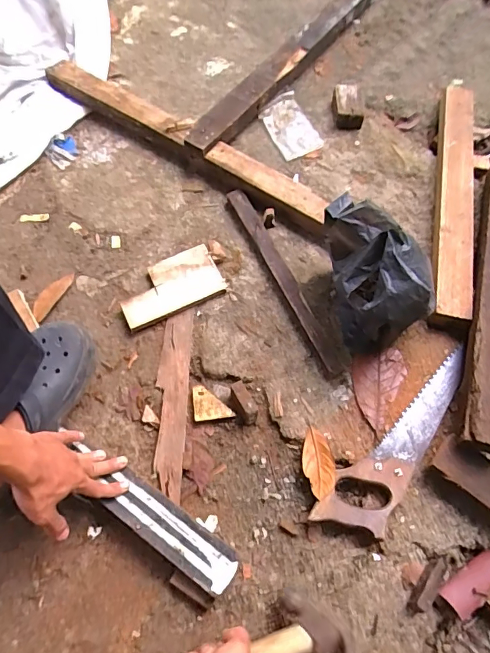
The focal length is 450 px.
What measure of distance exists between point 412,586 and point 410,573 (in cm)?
1.4

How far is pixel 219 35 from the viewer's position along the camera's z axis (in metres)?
1.184

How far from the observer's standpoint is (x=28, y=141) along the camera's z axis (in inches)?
36.44

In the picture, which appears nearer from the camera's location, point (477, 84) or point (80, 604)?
point (80, 604)

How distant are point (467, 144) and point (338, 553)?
2.540 ft

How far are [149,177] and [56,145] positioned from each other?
21.1 centimetres

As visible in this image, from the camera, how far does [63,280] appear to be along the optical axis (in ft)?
2.634

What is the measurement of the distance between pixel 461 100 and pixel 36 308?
94.3 cm

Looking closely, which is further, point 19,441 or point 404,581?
point 404,581

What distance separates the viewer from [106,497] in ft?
1.914

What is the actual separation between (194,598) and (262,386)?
11.86 inches

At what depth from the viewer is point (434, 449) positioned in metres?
0.647

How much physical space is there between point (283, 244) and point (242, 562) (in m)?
0.523

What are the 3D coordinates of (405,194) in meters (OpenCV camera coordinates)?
(0.312, -0.255, 0.871)

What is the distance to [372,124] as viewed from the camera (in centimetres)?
96.2

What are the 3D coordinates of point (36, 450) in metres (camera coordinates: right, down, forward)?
(-0.219, 0.130, 0.475)

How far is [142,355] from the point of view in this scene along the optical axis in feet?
2.424

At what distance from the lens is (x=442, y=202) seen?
818mm

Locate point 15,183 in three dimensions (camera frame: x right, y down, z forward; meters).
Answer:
(-0.461, -0.287, 0.903)

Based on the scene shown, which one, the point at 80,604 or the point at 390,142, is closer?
the point at 80,604

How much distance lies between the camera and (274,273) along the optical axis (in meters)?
0.785

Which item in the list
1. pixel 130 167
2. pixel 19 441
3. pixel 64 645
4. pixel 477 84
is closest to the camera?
pixel 19 441

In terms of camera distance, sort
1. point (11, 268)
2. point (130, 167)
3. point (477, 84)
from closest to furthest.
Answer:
point (11, 268), point (130, 167), point (477, 84)
